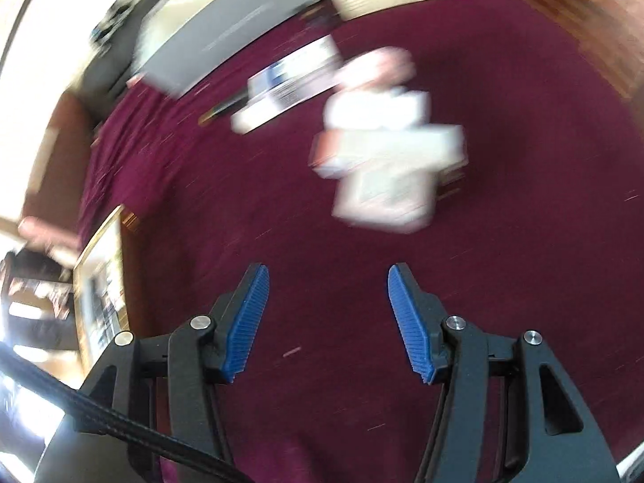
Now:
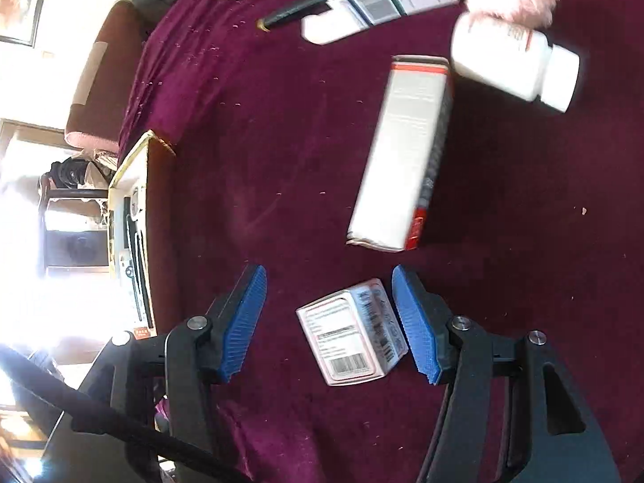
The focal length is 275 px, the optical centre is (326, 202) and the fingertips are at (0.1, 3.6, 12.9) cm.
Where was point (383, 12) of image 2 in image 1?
[295, 98]
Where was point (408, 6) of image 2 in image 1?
[311, 91]
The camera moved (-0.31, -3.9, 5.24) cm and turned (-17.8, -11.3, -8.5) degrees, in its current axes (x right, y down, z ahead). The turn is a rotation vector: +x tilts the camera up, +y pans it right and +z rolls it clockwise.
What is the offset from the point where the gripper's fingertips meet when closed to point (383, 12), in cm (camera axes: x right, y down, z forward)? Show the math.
Same point in image 1: (295, 98)
Lens distortion: too large to triangulate
Estimated depth ≈ 14.4 cm
Right of the camera ≈ 3.7 cm
Down from the camera ≈ -12.3 cm
From the fingertips = (right, down, depth) - fingertips = (3.7, -12.3, 14.4) - (0.1, 3.6, 12.9) = (3.6, -15.9, 1.5) cm
Between the fingers? no
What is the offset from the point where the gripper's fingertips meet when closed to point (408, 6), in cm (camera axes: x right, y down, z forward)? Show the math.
Same point in image 1: (311, 91)
Lens distortion: too large to triangulate
Estimated depth ≈ 13.6 cm
Right of the camera ≈ 5.2 cm
Down from the camera ≈ -12.4 cm
From the fingertips = (right, down, depth) - fingertips = (5.2, -12.4, 13.6) - (0.1, 3.6, 12.9) = (5.1, -16.0, 0.7) cm
Between the fingers? no
